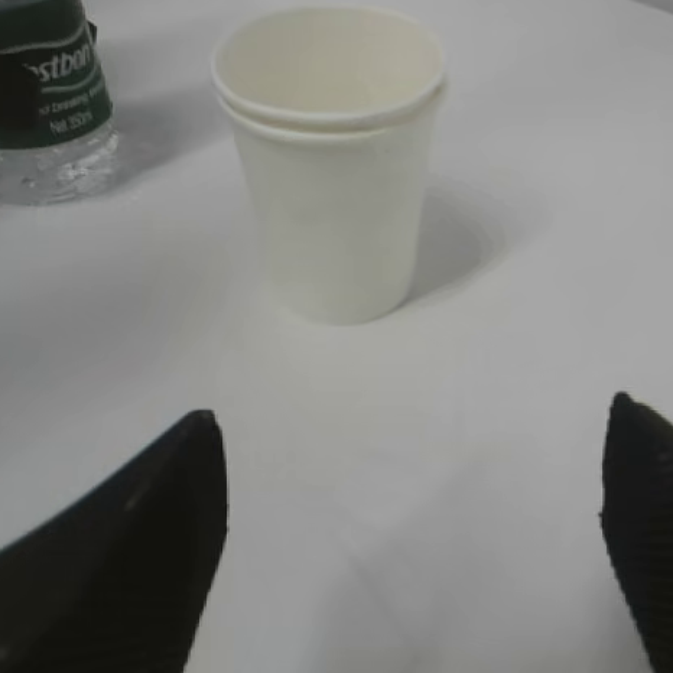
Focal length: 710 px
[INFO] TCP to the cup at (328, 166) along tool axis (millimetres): 98
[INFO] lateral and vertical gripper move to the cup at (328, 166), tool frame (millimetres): left 23, then up 25
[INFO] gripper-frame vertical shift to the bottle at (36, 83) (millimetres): up 37
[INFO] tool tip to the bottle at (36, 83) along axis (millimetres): 180
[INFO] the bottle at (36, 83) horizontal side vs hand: left
